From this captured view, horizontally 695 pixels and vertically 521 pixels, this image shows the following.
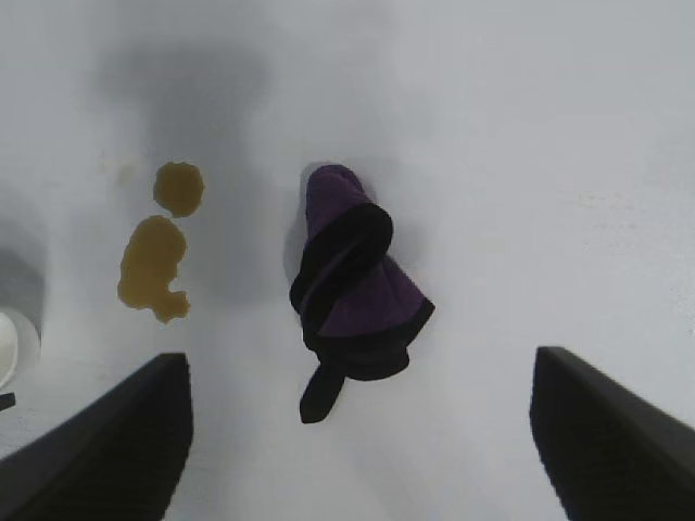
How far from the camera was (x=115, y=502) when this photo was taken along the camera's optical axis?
8.7 centimetres

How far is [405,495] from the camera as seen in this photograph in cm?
29.3

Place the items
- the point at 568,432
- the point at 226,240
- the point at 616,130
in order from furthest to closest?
the point at 226,240, the point at 616,130, the point at 568,432

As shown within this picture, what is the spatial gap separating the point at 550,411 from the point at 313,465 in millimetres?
218

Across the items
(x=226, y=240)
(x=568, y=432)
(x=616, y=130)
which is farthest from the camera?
(x=226, y=240)

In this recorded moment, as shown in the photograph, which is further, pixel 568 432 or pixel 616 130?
pixel 616 130

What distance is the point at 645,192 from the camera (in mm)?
264

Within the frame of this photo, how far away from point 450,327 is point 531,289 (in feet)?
0.146

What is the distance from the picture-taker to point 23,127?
1.112 ft

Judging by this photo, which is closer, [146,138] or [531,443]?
[531,443]

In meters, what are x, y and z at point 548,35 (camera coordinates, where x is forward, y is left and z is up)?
(0.271, -0.096, 0.103)

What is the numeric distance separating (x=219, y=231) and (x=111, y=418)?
228mm

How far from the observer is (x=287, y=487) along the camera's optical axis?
30.7 centimetres

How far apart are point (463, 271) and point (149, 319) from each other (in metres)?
0.181

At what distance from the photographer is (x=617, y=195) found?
26.6cm

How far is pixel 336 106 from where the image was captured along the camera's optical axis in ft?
0.968

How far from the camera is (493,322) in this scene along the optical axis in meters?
0.280

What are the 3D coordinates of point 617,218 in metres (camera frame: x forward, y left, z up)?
(0.267, -0.126, 0.014)

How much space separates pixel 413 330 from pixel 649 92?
15.7cm

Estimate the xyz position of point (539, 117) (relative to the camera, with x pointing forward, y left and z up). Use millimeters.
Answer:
(273, -92, 64)

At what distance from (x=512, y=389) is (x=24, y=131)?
0.317m

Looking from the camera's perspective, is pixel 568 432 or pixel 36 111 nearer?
pixel 568 432

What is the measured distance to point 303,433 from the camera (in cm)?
30.4
